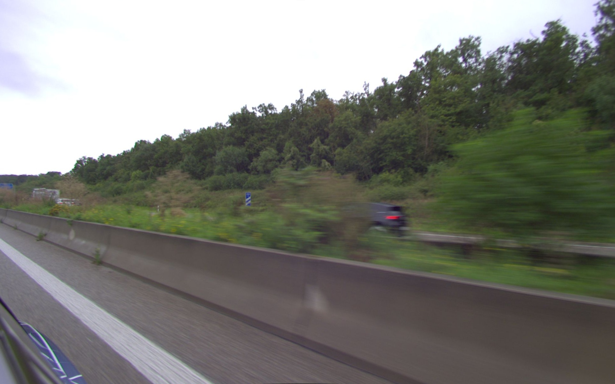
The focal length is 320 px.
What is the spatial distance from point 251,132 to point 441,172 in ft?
137

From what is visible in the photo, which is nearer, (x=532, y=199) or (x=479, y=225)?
(x=532, y=199)

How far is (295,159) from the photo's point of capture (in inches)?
1985

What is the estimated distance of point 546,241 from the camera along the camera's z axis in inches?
122

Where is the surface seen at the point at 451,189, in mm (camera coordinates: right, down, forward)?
(2077, -13, 4454)

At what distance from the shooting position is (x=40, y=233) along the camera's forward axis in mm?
10983

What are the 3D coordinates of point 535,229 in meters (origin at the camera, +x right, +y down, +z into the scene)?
(2.31, 0.37, 3.18)

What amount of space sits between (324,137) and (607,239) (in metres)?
51.3

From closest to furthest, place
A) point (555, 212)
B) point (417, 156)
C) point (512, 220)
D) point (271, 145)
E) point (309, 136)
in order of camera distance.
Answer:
point (555, 212), point (512, 220), point (417, 156), point (309, 136), point (271, 145)

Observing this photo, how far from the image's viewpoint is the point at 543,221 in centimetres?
316

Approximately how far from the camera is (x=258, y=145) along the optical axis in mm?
61090

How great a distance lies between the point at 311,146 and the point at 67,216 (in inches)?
1535

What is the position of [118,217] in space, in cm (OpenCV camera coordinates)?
(-481, 67, 837)

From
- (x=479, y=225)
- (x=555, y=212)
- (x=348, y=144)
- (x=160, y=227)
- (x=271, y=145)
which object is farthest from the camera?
(x=271, y=145)

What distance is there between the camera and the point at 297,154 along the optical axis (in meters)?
50.8

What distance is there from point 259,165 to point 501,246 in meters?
49.1

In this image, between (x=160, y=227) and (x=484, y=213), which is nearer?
(x=484, y=213)

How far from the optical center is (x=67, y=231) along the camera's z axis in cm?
956

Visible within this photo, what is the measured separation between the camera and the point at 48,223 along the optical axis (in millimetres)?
11274

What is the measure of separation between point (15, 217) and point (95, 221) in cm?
1217

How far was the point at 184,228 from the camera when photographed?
25.2 feet

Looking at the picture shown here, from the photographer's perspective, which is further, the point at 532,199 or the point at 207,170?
the point at 207,170

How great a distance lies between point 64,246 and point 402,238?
971 cm
